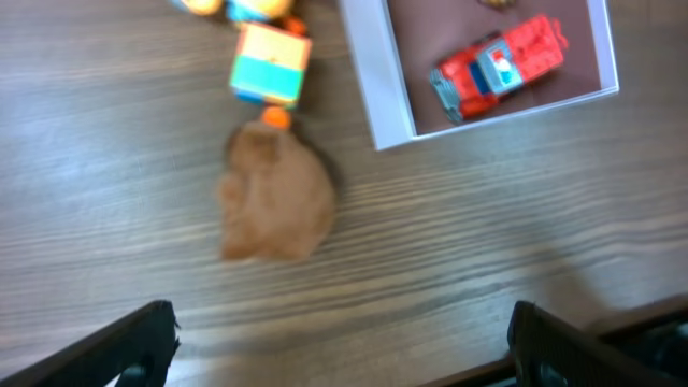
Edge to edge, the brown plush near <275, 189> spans 88mm.
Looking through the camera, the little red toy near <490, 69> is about 285mm away.
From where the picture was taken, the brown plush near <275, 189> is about 256mm away.
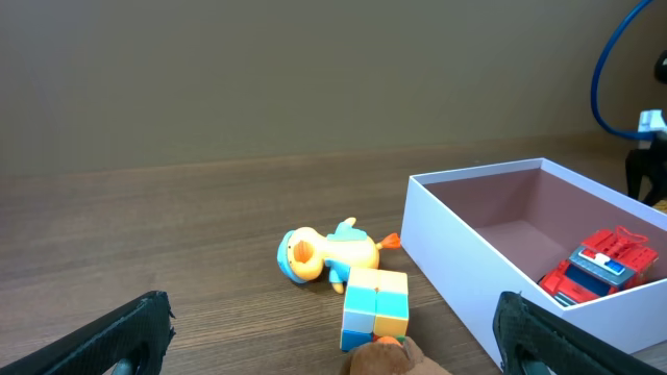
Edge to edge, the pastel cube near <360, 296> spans 23mm.
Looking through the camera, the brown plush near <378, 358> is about 207mm away.
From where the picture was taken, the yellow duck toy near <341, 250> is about 327mm away.
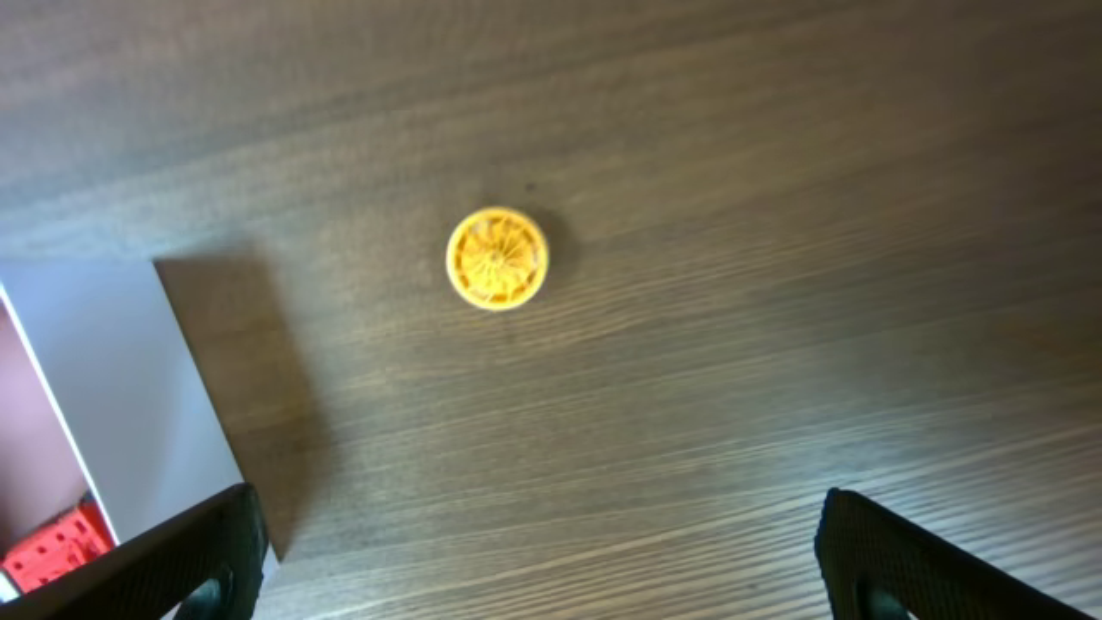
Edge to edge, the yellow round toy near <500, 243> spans 51mm.
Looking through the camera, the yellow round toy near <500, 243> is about 283mm away.
